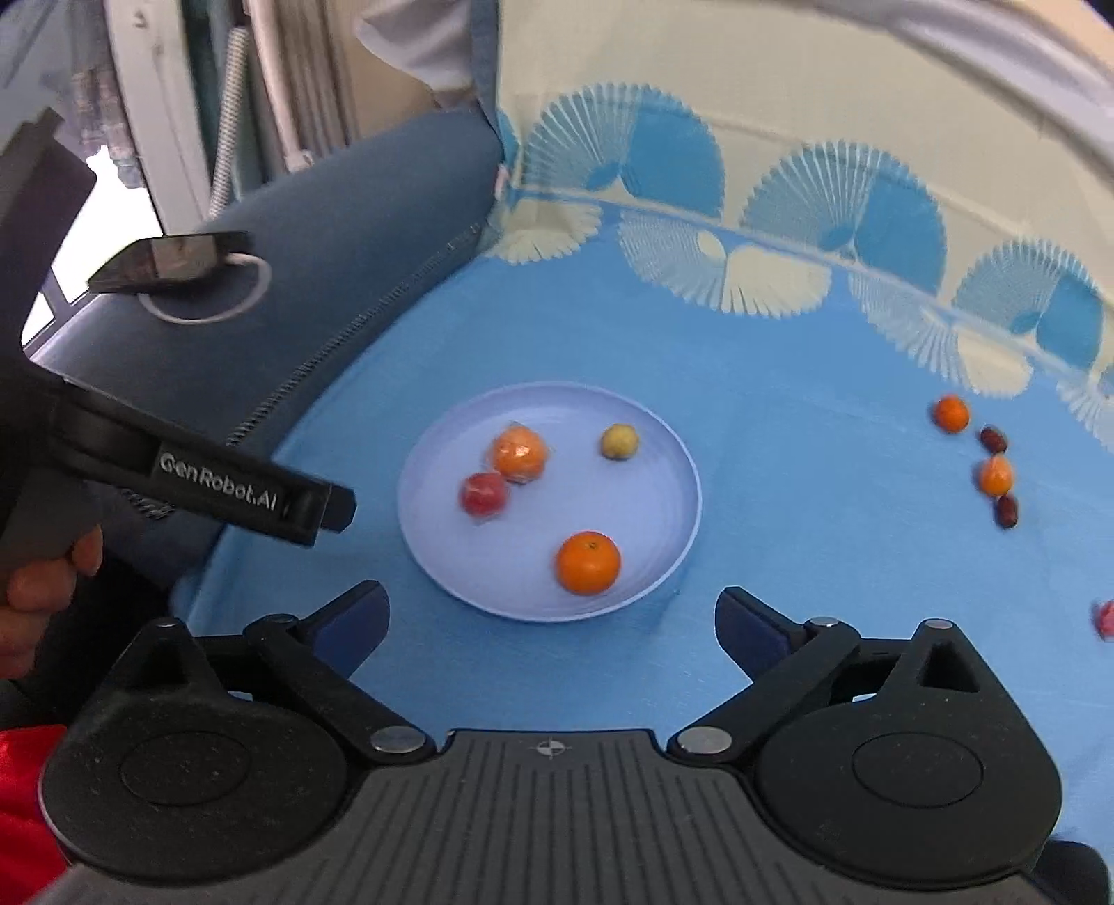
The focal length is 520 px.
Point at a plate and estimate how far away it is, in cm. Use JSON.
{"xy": [644, 500], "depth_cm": 35.3}
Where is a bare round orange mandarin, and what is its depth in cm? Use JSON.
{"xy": [953, 416], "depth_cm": 37.9}
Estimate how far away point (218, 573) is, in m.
0.303
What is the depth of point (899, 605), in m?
0.289
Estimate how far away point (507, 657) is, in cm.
28.6
